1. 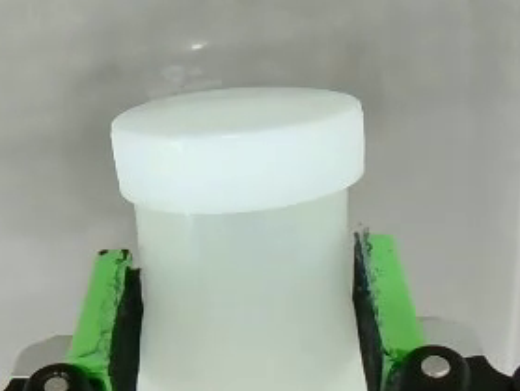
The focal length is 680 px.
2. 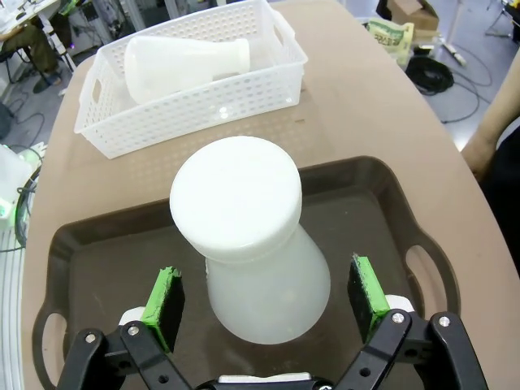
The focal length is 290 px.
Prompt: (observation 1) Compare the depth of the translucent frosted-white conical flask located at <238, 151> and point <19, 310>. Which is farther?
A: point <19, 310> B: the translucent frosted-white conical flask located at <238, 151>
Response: A

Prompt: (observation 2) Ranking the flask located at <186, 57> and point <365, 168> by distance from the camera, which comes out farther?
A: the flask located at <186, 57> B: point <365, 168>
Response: A

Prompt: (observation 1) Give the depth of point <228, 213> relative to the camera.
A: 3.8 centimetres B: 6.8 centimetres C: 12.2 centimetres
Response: C

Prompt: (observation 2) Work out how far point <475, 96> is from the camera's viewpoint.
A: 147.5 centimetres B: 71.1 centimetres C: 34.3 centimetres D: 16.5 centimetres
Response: A

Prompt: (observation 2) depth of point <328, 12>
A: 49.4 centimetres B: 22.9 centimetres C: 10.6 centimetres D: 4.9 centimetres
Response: A

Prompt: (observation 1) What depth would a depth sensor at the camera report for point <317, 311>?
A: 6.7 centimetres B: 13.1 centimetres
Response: B

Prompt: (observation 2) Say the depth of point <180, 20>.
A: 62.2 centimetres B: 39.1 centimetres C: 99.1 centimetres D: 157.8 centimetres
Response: B

